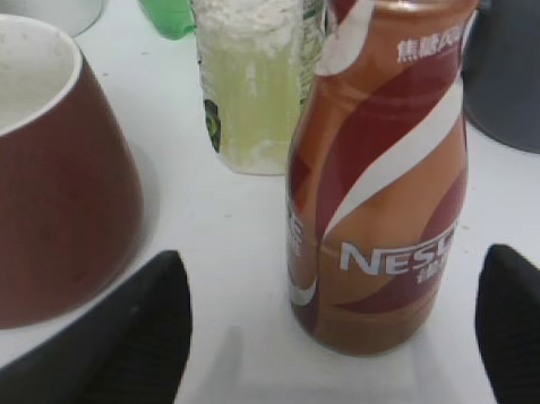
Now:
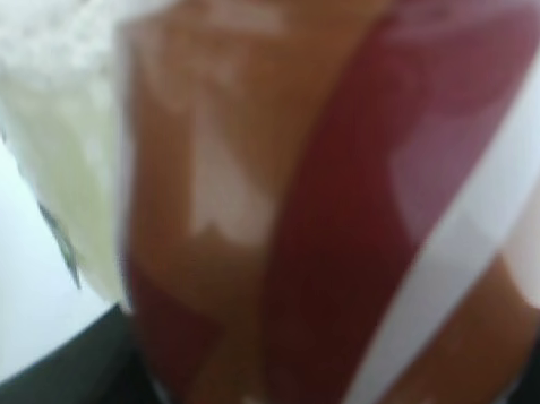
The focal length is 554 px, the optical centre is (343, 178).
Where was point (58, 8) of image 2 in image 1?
[254, 2]
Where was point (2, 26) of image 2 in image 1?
[228, 7]
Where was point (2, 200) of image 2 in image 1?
[158, 106]
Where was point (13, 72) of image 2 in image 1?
[225, 28]
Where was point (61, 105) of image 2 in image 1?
[242, 46]
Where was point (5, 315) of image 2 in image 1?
[169, 164]
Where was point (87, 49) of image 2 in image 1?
[262, 21]
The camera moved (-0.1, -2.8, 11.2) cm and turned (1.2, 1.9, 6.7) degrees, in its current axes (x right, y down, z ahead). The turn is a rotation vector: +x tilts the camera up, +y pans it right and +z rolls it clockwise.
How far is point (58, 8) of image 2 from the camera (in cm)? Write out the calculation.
Same point in image 1: (254, 2)
Lens distortion: small
With the camera's turn undone = (254, 2) rotated by (-1.2, -1.9, -6.7) degrees = (216, 26)
Shift in x = 216 - 58 = 158 px
Pixels from centre = 216 - 343 = -127 px
Depth = (focal length * move right - pixels from centre * move ahead) / shift = (554 * (-0.1) - (-127) * 11.2) / 158 = (-55.4 - (-1422.4)) / 158 = 1367 / 158 = 8.7 cm
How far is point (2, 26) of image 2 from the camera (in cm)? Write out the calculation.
Same point in image 1: (228, 7)
Lens distortion: small
With the camera's turn undone = (228, 7) rotated by (-1.2, -1.9, -6.7) degrees = (191, 34)
Shift in x = 191 - 2 = 189 px
Pixels from centre = 191 - 343 = -152 px
Depth = (focal length * move right - pixels from centre * move ahead) / shift = (554 * (-0.1) - (-152) * 11.2) / 189 = (-55.4 - (-1702.4)) / 189 = 1647 / 189 = 8.7 cm
